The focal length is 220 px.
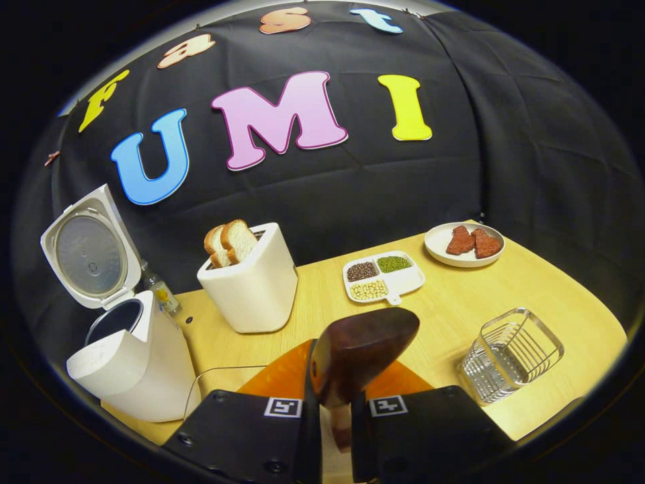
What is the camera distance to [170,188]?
20.64 inches

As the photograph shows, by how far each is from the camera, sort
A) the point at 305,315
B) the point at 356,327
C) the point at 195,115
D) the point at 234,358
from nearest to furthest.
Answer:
the point at 356,327
the point at 234,358
the point at 305,315
the point at 195,115

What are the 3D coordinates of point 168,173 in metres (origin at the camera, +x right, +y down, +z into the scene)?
(-0.473, -0.238, 0.504)

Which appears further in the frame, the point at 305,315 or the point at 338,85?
the point at 338,85

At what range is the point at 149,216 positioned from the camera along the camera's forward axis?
0.544 m

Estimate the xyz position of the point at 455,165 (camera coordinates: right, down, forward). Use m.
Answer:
(0.507, -0.340, 0.674)

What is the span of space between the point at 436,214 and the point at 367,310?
22.61 inches

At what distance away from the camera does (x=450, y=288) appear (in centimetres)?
34.9

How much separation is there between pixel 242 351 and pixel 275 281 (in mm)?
165

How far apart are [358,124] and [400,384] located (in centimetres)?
69.3

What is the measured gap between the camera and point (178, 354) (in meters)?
0.251

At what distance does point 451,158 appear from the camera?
25.97 inches

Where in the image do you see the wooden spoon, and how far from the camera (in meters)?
(361, 352), 0.054 meters

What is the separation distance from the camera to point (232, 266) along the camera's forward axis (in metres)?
0.320

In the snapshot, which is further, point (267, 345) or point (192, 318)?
point (192, 318)

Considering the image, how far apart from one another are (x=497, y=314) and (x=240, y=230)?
1.579 feet

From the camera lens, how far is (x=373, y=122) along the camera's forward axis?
56.9cm

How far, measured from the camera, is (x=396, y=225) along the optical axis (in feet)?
2.361

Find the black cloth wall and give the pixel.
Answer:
(506,134)
